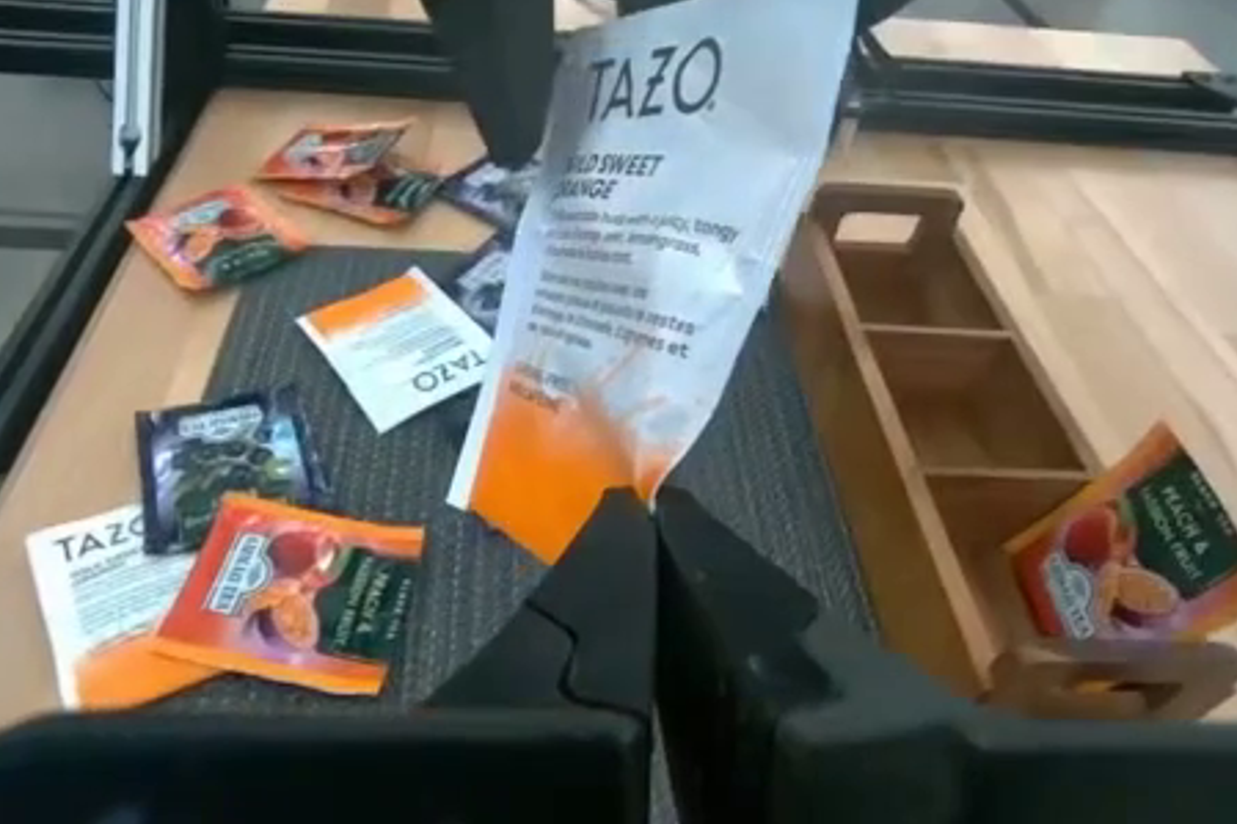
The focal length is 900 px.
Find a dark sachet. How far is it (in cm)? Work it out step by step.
Position in the image: (232, 445)
Opposite edges: (145, 485), (316, 454)
Span in pixels = √((316 - 145)² + (485 - 454)²) = 174 px
Real span ≈ 6.4 cm
Distance from the camera = focal length × real span / span in pixels = 900 × 6.4 / 174 = 33.1 cm
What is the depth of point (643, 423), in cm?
11.3
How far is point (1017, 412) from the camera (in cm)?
36.0
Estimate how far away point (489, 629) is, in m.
0.315
